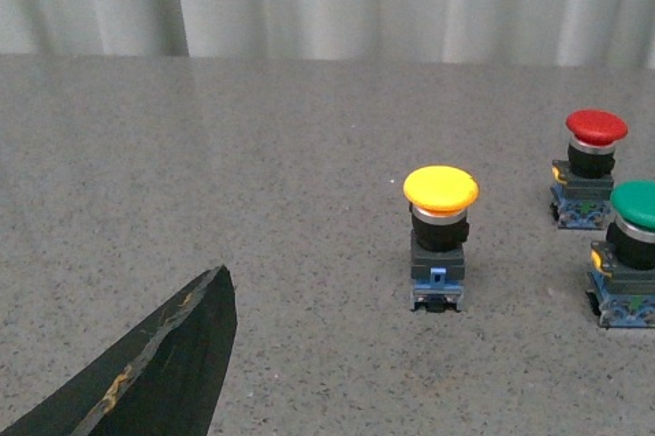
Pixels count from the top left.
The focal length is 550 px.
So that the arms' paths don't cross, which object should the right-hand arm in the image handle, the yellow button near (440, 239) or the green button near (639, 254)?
the green button
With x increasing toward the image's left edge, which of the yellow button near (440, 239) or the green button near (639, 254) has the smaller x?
the green button
